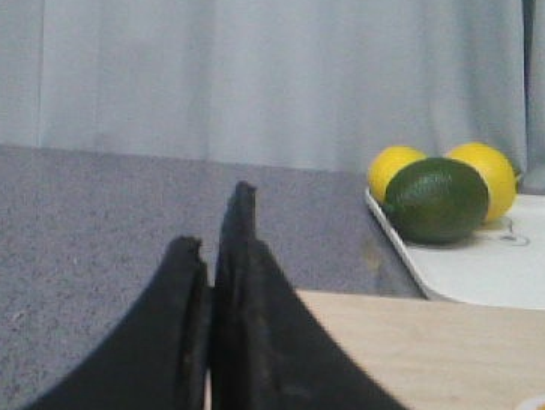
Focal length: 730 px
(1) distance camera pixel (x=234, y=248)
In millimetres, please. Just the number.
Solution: 117
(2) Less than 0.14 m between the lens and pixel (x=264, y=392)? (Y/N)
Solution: Y
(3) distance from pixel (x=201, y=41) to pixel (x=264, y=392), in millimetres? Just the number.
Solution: 704
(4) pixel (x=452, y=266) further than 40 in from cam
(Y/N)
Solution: N
